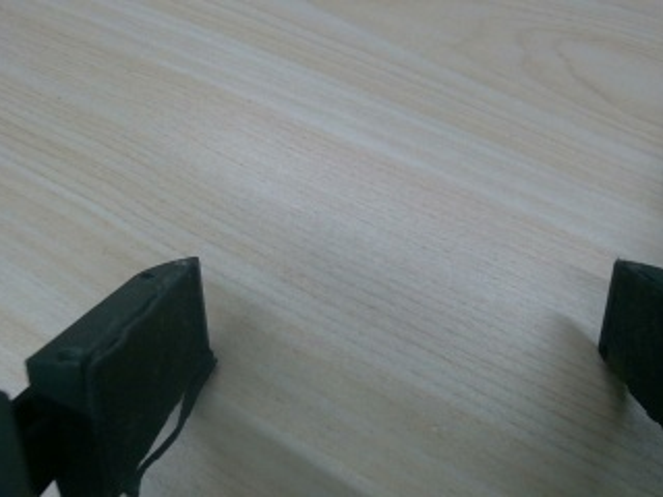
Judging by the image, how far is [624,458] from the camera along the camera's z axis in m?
0.09

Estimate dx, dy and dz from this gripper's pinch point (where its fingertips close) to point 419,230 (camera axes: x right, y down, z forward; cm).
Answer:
(0.6, -1.1, 0.3)

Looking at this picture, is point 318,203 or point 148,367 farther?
point 318,203

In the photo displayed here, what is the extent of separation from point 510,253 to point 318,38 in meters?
0.10

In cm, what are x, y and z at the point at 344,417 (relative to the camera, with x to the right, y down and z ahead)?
(0.3, 3.6, 9.5)

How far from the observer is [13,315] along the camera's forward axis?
0.364 ft

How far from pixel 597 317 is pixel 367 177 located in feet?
0.22

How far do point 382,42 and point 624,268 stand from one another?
107mm

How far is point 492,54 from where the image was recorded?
5.63 inches

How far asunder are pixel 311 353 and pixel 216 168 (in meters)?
0.06

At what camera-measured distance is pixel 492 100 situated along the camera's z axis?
0.438ft

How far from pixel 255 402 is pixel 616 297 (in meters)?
0.07

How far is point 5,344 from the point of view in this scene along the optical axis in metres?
0.11

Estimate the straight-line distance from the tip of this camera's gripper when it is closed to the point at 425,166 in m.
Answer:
0.03

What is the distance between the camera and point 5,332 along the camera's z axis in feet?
0.36

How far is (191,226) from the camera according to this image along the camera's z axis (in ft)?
0.39

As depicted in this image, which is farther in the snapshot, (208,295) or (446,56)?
(446,56)

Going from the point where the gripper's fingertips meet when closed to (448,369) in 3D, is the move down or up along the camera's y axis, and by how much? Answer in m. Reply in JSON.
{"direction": "down", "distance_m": 0.020}

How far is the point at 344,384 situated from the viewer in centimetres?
9.8

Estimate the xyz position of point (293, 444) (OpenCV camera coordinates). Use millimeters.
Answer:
(-8, 40, 93)

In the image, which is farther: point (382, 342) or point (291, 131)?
point (291, 131)

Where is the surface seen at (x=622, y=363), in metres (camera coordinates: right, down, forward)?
(0.054, 0.021, 0.079)

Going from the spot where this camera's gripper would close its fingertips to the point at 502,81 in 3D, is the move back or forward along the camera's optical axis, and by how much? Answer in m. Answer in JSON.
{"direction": "forward", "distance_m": 0.025}

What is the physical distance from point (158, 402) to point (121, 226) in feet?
0.20

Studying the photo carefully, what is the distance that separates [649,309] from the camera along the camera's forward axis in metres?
0.07

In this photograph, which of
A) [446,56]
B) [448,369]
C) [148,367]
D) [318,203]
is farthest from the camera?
[446,56]

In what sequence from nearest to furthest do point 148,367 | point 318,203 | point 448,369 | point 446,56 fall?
point 148,367 < point 448,369 < point 318,203 < point 446,56
